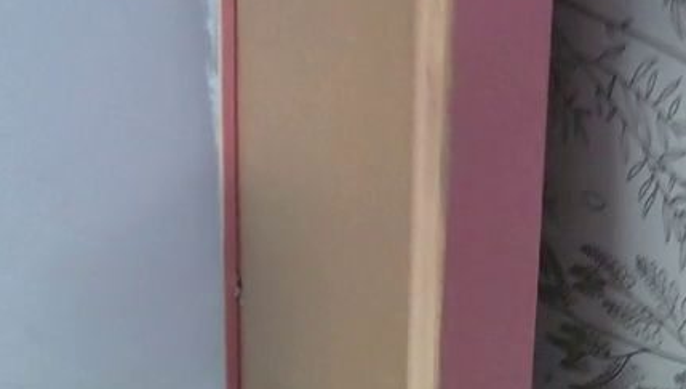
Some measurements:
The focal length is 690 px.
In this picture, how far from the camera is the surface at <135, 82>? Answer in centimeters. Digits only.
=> 85.2
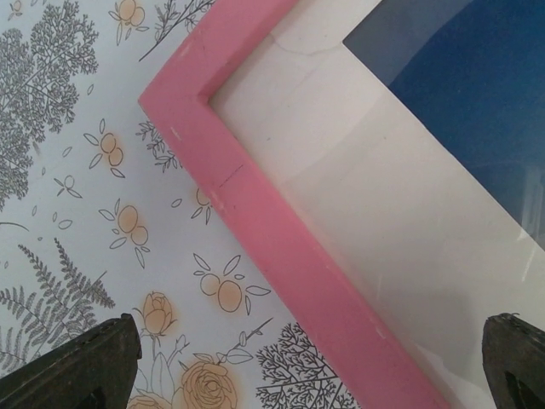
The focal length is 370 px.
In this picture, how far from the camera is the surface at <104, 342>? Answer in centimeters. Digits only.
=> 8.4
